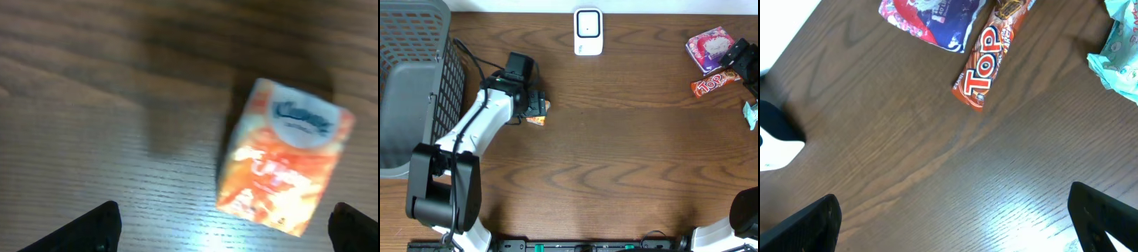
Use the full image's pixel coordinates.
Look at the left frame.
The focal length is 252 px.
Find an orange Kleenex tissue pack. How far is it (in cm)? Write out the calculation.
Location: (287, 156)
Endpoints: (255, 221), (307, 93)
Span in pixels = sqrt((307 - 255)**2 + (221 - 93)**2) = 138 px
Real span ~ 7.1 cm
Depth = focal length * real span / span in pixels = 252 * 7.1 / 138 = 13.0 cm
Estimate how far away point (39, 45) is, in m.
0.140
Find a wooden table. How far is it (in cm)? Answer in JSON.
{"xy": [66, 143], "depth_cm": 15.0}
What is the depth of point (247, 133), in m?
0.123
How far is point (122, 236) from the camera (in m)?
0.161
